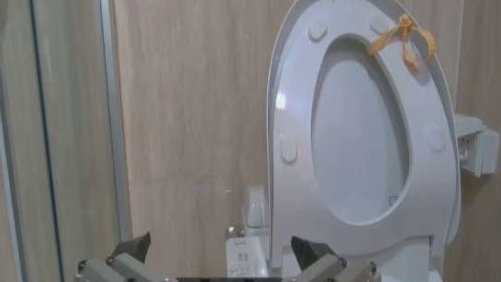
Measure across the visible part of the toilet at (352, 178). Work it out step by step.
Actual span ≈ 37.7 cm
Endpoints: (268, 190), (458, 164)
Span in the image = √((458 − 268)² + (190 − 164)²) = 192 px
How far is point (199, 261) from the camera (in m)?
1.006
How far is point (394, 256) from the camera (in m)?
0.632
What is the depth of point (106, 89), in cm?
90.6
